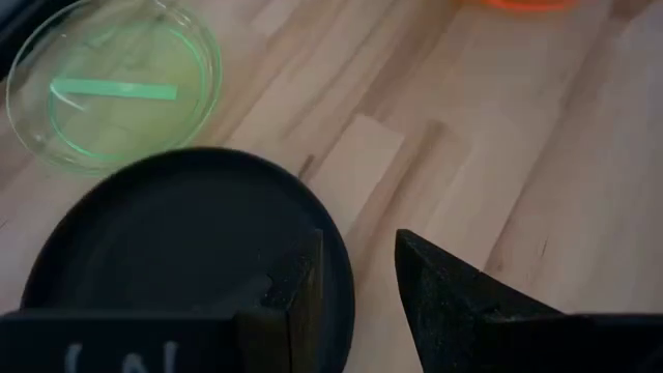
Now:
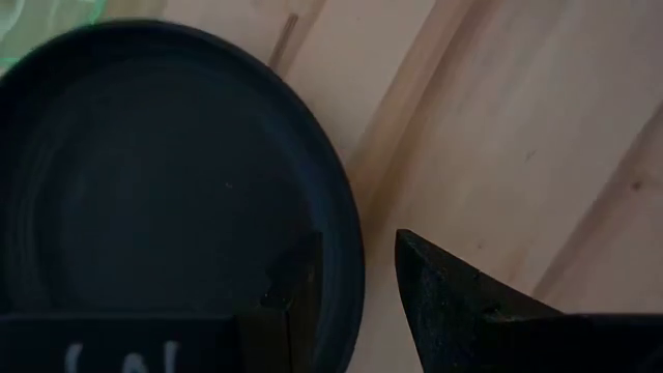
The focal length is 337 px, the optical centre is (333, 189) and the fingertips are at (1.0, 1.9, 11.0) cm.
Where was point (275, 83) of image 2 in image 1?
[298, 185]
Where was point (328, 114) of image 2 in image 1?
[331, 208]
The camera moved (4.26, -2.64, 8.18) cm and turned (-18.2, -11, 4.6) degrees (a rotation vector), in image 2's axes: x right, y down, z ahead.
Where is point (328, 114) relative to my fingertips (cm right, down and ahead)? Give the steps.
In image 1: (331, 208)
Lens distortion: small
With the camera's turn undone = (331, 208) rotated by (18.2, 11, -4.6) degrees = (395, 95)
Shift in x = 395 - 328 = 67 px
Pixels from centre = 395 - 333 = 62 px
Depth = (focal length · move right - pixels from centre · move ahead) / shift = (337 · 4.26 - 62 · 8.18) / 67 = (1435.62 - 507.16) / 67 = 928.46 / 67 = 13.9 cm
Right of the camera = (x - centre x) · depth / focal length = (328 - 333) · 13.9 / 337 = -0.2 cm
Down from the camera = (y - centre y) · depth / focal length = (114 - 189) · 13.9 / 337 = -3.1 cm
From the fingertips = (right, down, depth) - fingertips = (-0.2, -3.1, 13.9) - (1.0, 1.9, 11.0) = (-1.2, -5.0, 2.9) cm
Between the fingers? no
